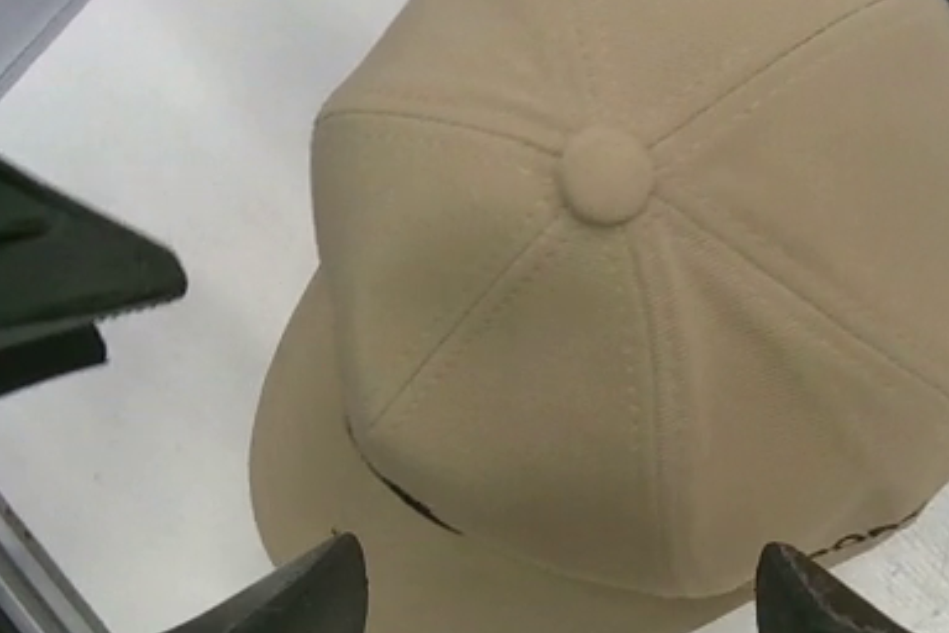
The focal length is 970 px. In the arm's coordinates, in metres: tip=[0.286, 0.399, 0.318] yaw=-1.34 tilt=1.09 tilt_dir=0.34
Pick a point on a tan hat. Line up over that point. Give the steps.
Tan hat: pixel (648, 270)
Going straight down, the gripper lands at: (636, 591)
Offset right in the picture: about 0.011 m
Offset up in the picture: about 0.055 m
Picture right, in the arm's axes = (cos(yaw), sin(yaw)) = (cos(-1.34), sin(-1.34)) = (0.229, -0.973)
Picture up, in the arm's axes = (-sin(yaw), cos(yaw)) = (0.973, 0.229)
Move = offset right * picture right + offset up * picture up = 0.011 * (0.229, -0.973) + 0.055 * (0.973, 0.229) = (0.056, 0.002) m
Target = tip + move = (0.286, 0.399) + (0.056, 0.002) = (0.342, 0.401) m
Distance to move = sqrt(0.056^2 + 0.002^2) = 0.056 m
Already lined up (within 0.02 m)? 0.056 >= 0.02, so no
